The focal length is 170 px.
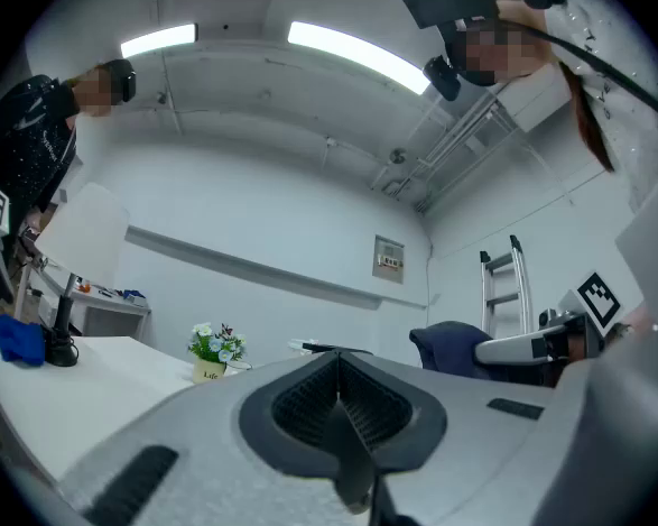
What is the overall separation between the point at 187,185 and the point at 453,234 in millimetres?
3518

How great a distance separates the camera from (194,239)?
1.512m

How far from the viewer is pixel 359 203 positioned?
2.300 m

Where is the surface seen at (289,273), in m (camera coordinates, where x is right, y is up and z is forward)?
(-0.405, -0.103, 1.727)

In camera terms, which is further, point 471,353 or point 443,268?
point 443,268

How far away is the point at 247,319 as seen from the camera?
5.107ft

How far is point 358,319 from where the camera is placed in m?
1.890

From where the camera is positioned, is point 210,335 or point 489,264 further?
point 489,264

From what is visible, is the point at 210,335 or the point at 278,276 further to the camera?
the point at 278,276

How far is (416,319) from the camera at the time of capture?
2053 mm

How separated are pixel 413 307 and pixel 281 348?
1.717 m

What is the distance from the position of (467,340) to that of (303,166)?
259.9 centimetres

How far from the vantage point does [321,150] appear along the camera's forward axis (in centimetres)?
217.4

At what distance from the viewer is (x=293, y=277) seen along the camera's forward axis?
1.826 m

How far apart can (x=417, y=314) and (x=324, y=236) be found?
1621 mm

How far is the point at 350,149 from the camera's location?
1944 mm

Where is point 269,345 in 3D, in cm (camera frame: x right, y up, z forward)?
(-59.6, -82.0, 153.4)

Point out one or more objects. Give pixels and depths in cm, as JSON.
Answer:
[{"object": "cloth", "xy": [454, 349], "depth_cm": 14.0}]
